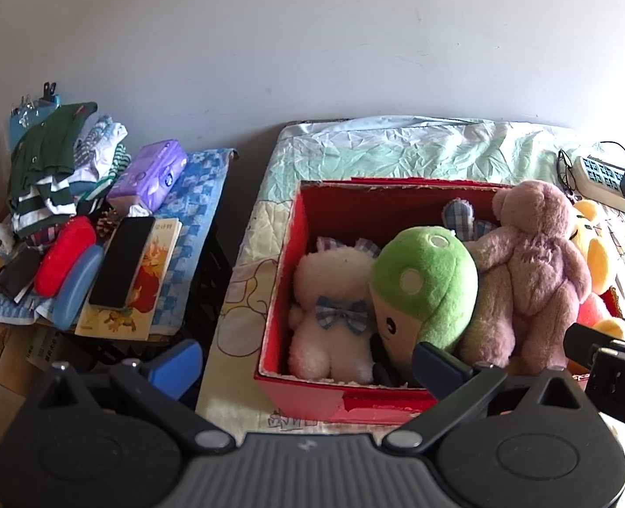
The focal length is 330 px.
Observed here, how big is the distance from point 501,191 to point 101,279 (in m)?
0.511

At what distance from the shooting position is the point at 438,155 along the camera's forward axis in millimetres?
508

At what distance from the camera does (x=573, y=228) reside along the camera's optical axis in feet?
0.688

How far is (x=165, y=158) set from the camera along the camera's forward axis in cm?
53.6

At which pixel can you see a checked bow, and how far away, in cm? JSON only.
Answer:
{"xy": [331, 306], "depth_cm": 24.1}

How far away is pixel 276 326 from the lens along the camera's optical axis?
0.222 meters

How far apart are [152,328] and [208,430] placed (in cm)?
37.3

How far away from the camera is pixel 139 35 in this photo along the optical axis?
486 millimetres

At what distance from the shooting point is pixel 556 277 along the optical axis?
178 millimetres

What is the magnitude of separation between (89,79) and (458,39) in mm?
792

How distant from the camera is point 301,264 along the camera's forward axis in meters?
0.258

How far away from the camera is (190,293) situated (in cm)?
41.7

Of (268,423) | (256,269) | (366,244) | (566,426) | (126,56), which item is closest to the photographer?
(566,426)

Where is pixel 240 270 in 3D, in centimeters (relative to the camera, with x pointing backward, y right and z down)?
(-40.7, -9.1, 2.1)

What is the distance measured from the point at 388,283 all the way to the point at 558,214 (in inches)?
5.48

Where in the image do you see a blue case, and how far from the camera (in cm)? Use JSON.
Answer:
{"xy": [77, 286], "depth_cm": 40.1}

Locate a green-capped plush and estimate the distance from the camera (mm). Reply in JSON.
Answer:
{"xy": [425, 289], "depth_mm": 177}

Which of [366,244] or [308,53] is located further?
[308,53]

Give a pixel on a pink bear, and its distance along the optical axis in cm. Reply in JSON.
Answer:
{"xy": [533, 262], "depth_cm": 18.6}

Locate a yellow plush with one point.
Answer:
(594,254)

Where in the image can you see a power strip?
(603,183)

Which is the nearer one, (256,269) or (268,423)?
(268,423)

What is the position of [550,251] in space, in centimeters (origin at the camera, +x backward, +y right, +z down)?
(-18.6, 16.7, -0.3)
